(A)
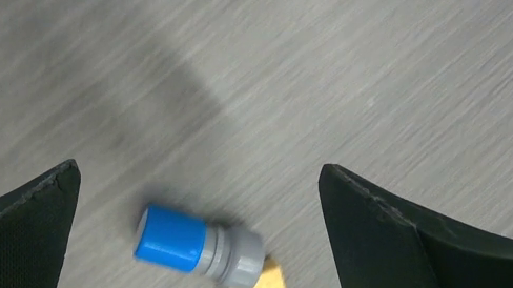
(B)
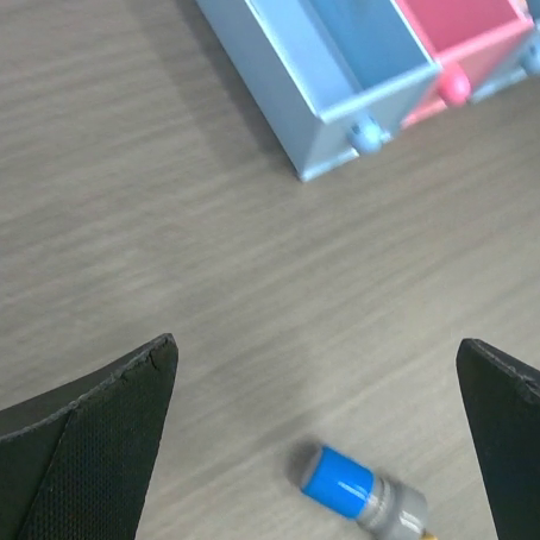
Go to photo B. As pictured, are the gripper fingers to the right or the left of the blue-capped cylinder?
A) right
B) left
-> B)
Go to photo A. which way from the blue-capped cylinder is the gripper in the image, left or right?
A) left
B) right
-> B)
